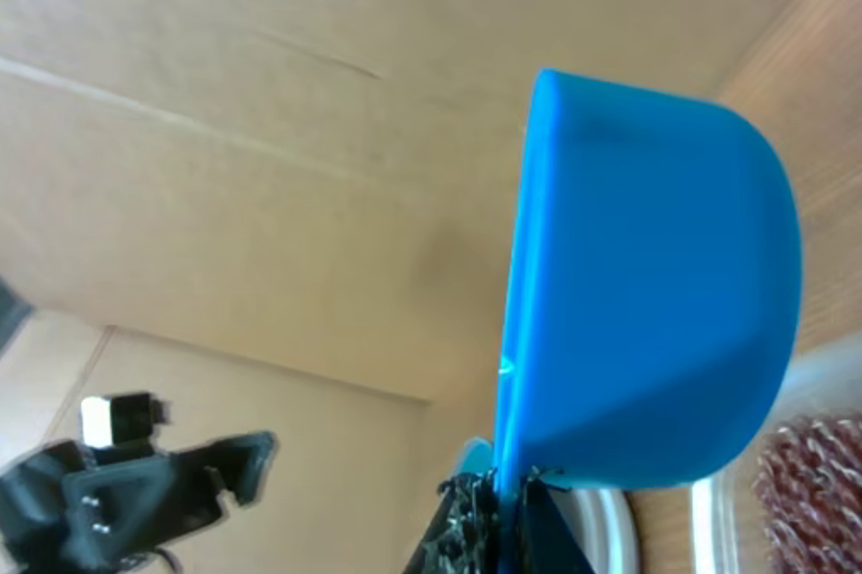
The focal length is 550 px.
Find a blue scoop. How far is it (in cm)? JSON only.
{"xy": [656, 288], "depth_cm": 7.8}
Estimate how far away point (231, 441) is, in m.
0.466
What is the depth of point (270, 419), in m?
1.122
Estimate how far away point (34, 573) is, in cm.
43.5
